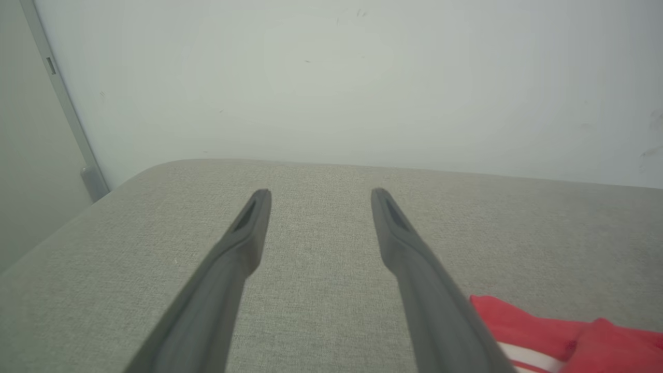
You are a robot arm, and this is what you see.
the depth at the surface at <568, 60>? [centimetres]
50.5
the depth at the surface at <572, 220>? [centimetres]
32.7
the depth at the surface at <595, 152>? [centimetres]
59.2
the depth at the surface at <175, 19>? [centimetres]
52.3
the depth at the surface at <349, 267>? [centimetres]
25.2
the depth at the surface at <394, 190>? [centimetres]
38.4
